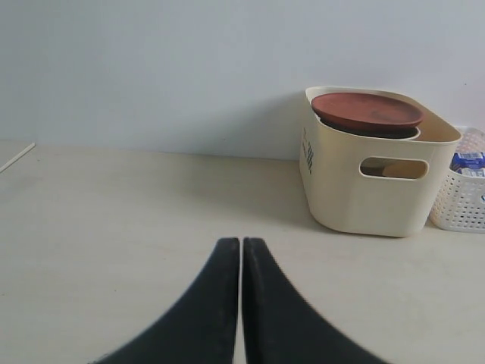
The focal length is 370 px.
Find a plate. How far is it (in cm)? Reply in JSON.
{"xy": [367, 110], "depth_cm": 50.0}
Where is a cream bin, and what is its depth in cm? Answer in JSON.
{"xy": [379, 181], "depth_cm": 44.7}
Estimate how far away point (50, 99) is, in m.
0.610
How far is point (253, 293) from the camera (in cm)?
8.5
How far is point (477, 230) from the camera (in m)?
0.519
